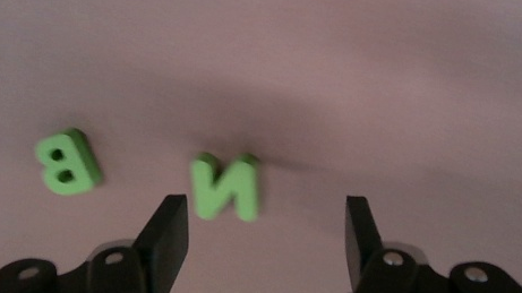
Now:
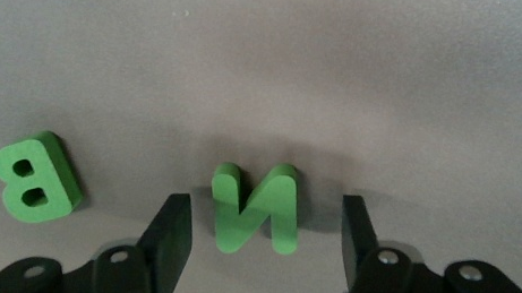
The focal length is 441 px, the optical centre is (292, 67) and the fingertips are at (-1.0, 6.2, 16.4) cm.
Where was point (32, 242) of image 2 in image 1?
[63, 210]
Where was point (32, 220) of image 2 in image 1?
[64, 192]
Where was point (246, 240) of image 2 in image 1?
[219, 210]
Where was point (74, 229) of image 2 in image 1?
[94, 200]
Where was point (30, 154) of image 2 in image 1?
[61, 145]
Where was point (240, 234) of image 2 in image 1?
[215, 206]
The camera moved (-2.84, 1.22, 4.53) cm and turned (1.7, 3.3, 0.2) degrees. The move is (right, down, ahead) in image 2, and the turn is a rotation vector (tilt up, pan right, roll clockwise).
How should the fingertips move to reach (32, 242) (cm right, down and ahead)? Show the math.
Same point in image 1: (63, 210)
Lens distortion: small
With the camera's turn undone = (63, 210) rotated by (-1.7, -3.3, -0.2) degrees = (28, 230)
Disparity in y = 230 - 242 = -12 px
Pixels from centre = 230 - 67 = 163 px
Depth = (focal length * move down - pixels from centre * move ahead) / disparity = (441 * 1.22 - 163 * 4.53) / (-12) = (538.02 - 738.39) / (-12) = -200.37 / (-12) = 16.7 cm
Right of the camera: about -10.0 cm
Down from the camera: about 6.8 cm
Offset = (right, down, depth) - fingertips = (-10.0, 6.8, 16.7) - (-1.0, 6.2, 16.4) = (-9.0, 0.6, 0.3) cm
Would closing now pinch that exact spot? no
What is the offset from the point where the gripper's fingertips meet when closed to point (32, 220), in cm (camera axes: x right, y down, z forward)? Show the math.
Same point in image 1: (64, 192)
Lens distortion: small
With the camera's turn undone = (64, 192) rotated by (-1.7, -3.3, -0.2) degrees = (29, 211)
Disparity in y = 211 - 220 = -9 px, too small to triangulate
Estimated depth: about 16.0 cm
Right of the camera: about -9.6 cm
Down from the camera: about 5.6 cm
Offset = (right, down, depth) - fingertips = (-9.6, 5.6, 16.0) - (-1.0, 6.2, 16.4) = (-8.6, -0.6, -0.4) cm
Would closing now pinch that exact spot? no
